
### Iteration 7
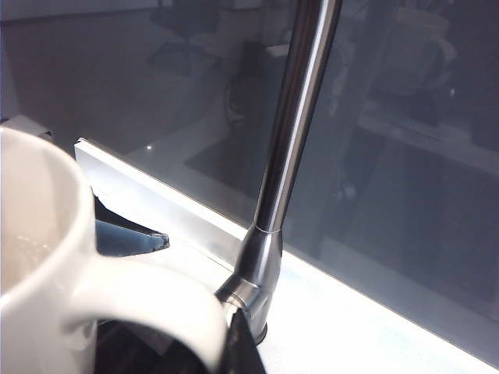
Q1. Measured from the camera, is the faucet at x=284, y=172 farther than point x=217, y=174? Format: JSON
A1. {"result": false}

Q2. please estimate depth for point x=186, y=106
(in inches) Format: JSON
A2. {"result_in": 14.1}


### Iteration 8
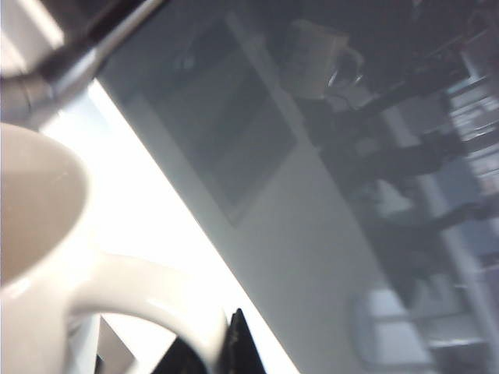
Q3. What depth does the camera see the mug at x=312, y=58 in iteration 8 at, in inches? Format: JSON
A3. {"result_in": 10.9}

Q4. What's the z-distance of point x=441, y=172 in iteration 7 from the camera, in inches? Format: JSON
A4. {"result_in": 10.4}

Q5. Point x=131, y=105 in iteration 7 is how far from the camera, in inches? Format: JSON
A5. {"result_in": 15.7}

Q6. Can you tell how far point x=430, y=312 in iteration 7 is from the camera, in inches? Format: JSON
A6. {"result_in": 12.6}

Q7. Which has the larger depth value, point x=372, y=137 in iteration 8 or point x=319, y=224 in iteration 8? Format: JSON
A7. {"result": "point x=319, y=224 in iteration 8"}

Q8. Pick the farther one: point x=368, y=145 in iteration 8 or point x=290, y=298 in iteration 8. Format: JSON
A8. {"result": "point x=290, y=298 in iteration 8"}

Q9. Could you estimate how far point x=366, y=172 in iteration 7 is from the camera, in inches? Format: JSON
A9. {"result_in": 11.6}

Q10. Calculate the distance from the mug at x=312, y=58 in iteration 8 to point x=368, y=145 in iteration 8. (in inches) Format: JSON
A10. {"result_in": 3.4}

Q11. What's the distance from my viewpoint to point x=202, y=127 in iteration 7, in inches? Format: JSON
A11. {"result_in": 14.2}

